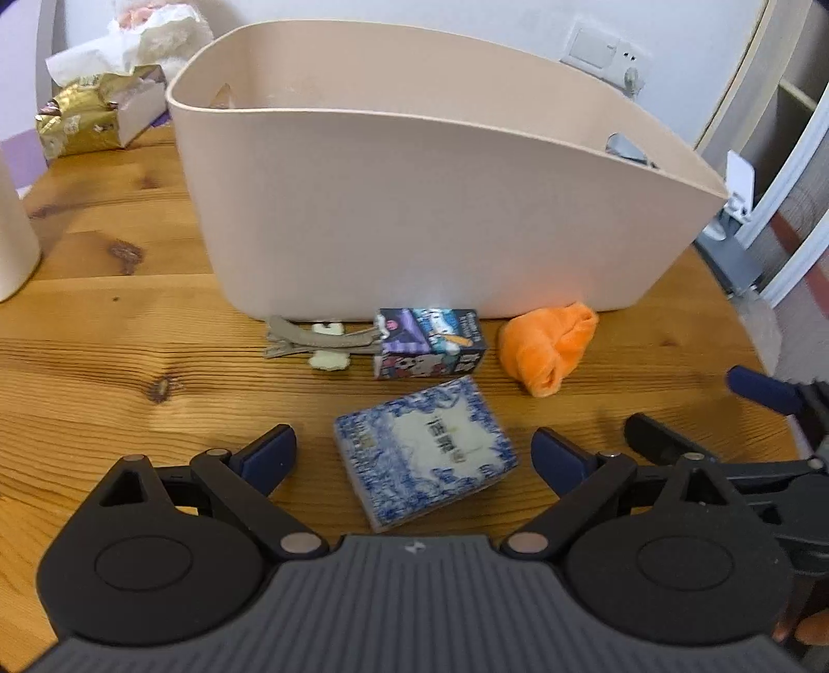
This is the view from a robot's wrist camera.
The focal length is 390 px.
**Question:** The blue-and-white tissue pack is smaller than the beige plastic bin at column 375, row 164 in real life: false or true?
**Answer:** True

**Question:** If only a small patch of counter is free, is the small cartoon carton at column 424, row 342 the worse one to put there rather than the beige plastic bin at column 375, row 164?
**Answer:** No

